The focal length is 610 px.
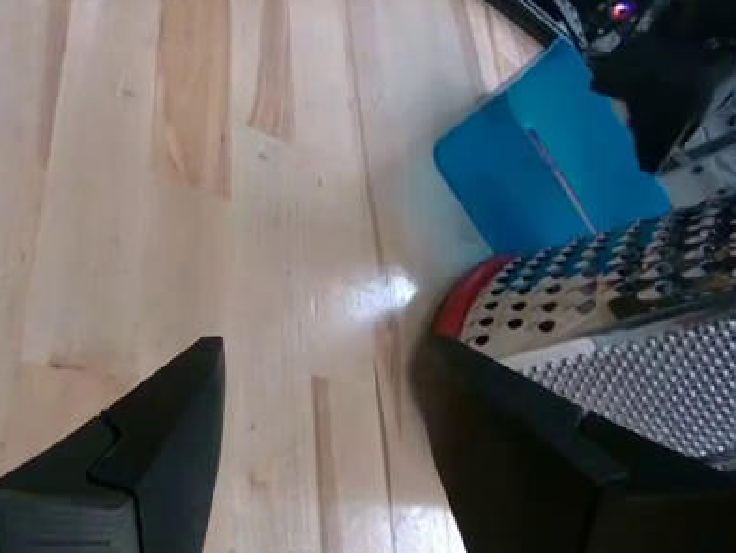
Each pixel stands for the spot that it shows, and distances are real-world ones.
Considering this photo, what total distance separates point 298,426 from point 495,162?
23.2 centimetres

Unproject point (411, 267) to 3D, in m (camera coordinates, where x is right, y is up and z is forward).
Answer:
(0.024, 0.006, 0.375)

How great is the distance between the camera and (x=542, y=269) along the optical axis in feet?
1.12

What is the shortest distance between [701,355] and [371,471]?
147 millimetres

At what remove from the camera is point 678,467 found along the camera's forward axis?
2.62 inches

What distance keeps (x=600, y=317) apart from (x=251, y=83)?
210 mm

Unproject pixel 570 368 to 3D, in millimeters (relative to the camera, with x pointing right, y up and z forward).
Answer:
(89, -41, 289)

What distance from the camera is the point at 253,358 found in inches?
10.51

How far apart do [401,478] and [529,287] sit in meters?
0.12

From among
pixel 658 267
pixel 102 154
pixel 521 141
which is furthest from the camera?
pixel 521 141

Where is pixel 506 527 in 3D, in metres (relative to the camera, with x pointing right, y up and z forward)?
(0.017, -0.031, 0.080)

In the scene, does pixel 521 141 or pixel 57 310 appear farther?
pixel 521 141

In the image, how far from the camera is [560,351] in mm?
288

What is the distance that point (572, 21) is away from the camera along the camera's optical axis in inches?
28.56

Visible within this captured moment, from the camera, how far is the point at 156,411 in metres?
0.07

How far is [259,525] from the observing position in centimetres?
24.1

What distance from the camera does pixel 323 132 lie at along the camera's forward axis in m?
0.36

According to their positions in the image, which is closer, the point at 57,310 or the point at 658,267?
the point at 57,310

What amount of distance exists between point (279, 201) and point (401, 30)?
0.762 feet

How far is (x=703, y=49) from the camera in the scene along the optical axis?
0.36 metres

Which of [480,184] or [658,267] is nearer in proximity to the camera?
[658,267]

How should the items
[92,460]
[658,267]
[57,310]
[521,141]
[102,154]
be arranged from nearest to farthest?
[92,460]
[57,310]
[102,154]
[658,267]
[521,141]

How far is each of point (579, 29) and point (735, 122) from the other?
3378mm
